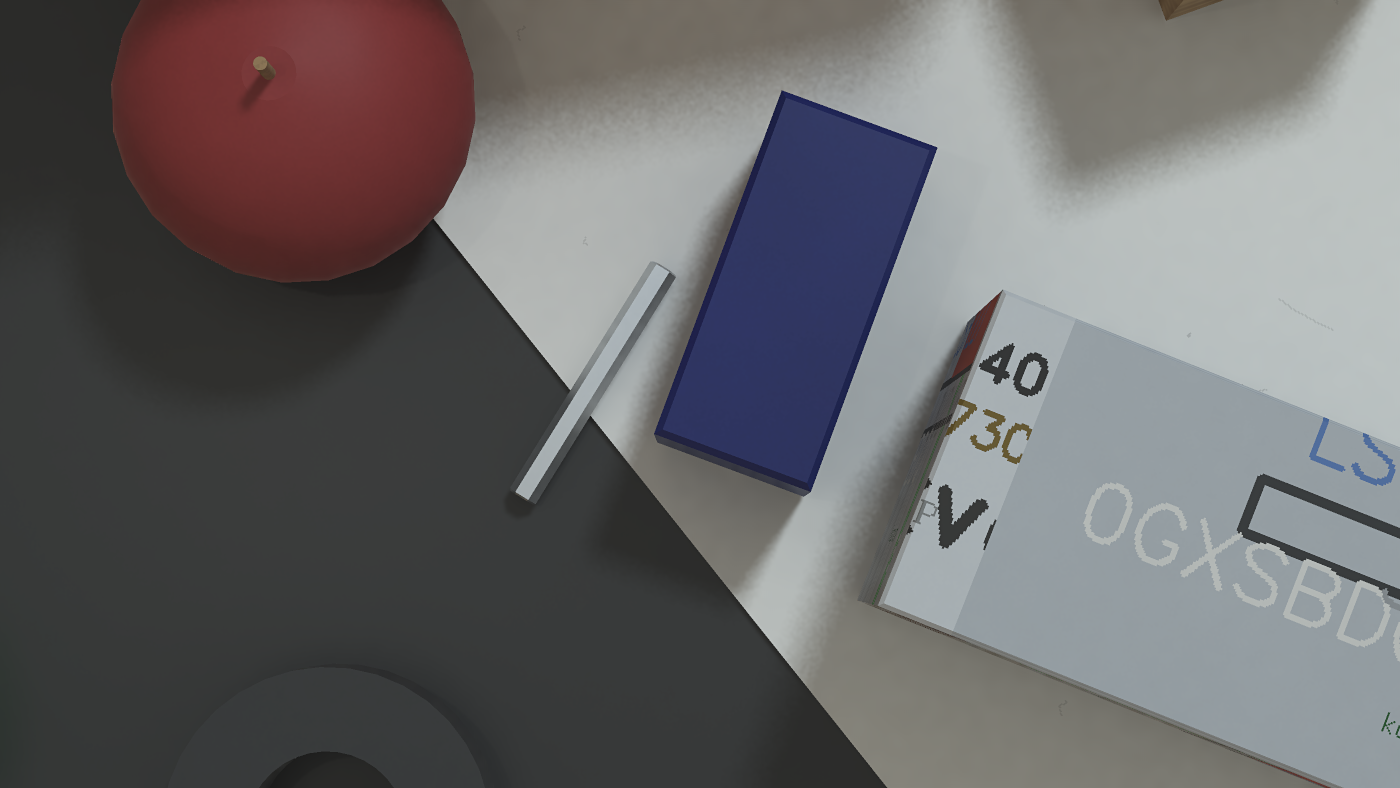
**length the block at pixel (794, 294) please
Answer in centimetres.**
about 7 centimetres

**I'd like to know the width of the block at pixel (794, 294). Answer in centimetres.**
about 3 centimetres

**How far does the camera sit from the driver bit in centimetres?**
about 57 centimetres

